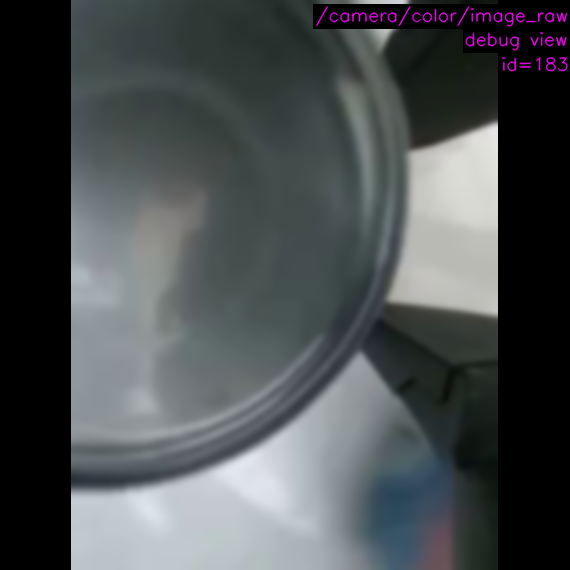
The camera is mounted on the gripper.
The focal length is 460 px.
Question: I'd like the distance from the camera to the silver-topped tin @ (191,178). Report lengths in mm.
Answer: 99

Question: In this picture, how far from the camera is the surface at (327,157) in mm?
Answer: 105

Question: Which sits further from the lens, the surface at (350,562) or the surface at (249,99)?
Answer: surface at (350,562)

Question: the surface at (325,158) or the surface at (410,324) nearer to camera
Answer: surface at (410,324)

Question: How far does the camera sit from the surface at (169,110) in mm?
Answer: 94

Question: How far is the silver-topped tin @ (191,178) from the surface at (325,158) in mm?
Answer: 31

